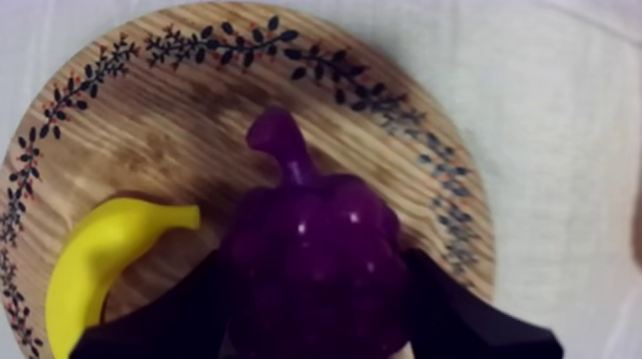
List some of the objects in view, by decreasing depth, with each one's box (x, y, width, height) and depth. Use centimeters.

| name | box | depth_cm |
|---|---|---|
| round wooden board | [0, 4, 494, 353] | 16.7 |
| yellow toy banana | [46, 199, 154, 160] | 15.1 |

